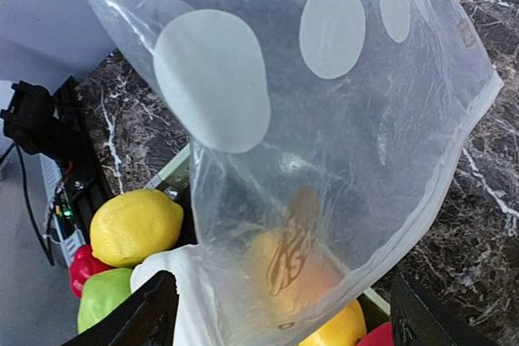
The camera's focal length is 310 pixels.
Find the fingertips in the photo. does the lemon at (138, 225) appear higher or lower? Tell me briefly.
In the photo, the lemon at (138, 225) appears higher than the fingertips.
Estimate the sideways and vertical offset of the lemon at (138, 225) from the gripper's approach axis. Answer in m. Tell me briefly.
It's 0.112 meters left and 0.070 meters down.
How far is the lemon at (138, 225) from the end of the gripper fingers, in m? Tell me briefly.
The lemon at (138, 225) lies roughly 0.167 meters from the fingertips.
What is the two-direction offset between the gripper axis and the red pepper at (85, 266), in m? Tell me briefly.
The gripper should go 0.172 meters left and 0.112 meters down.
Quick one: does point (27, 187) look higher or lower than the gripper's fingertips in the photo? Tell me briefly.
In the photo, point (27, 187) appears higher than the gripper's fingertips.
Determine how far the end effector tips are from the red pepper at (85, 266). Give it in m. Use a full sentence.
The red pepper at (85, 266) is located 0.222 meters from the end effector's fingertips.
